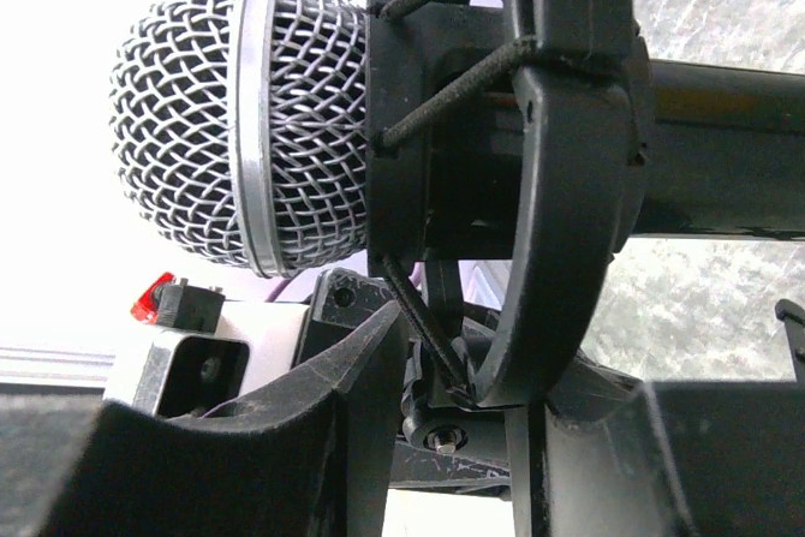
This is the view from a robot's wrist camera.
range to the microphone at (240, 73) from gripper tips - 8.6 centimetres.
